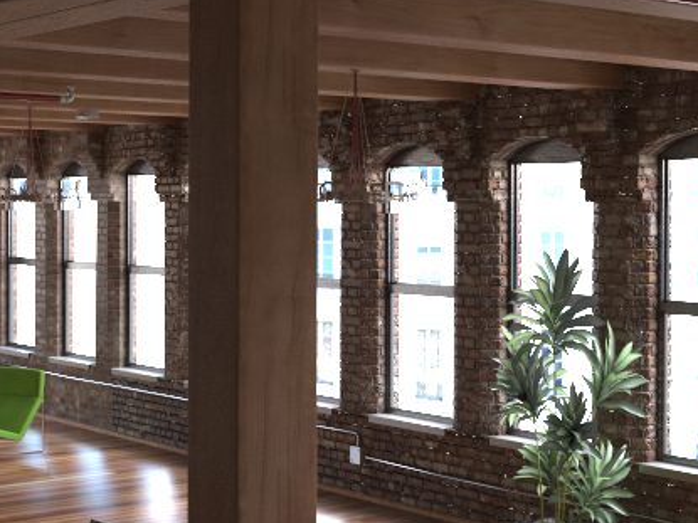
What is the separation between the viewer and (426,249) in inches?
459

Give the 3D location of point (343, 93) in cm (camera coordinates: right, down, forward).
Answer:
(-3, -115, 1019)

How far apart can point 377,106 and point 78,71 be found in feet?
11.0

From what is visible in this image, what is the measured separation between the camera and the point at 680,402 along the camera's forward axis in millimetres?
9539

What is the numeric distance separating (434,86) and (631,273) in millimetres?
2012

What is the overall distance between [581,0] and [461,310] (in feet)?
18.6

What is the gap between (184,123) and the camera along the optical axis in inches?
559

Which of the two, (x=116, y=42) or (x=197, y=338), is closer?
(x=197, y=338)

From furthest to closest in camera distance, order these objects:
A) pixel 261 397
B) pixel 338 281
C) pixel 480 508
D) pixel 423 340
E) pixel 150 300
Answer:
1. pixel 150 300
2. pixel 338 281
3. pixel 423 340
4. pixel 480 508
5. pixel 261 397

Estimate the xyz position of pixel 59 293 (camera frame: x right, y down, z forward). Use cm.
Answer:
(-317, 35, 1678)

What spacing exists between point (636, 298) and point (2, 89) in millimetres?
4470

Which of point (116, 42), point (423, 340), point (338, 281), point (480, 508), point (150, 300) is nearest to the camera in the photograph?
point (116, 42)

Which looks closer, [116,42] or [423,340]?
[116,42]

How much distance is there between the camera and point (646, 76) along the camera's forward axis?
30.9 feet

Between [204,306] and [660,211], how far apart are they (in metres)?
5.60

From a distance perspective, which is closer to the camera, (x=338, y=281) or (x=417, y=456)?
(x=417, y=456)

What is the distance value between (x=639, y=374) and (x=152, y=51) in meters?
3.99

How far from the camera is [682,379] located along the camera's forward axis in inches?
375

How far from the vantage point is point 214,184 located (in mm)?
4562

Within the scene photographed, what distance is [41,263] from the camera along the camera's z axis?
16.9 m

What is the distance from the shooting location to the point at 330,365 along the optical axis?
1271 cm

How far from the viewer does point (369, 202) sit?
813cm

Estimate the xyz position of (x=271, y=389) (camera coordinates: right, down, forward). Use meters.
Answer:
(-0.23, 0.39, 4.55)
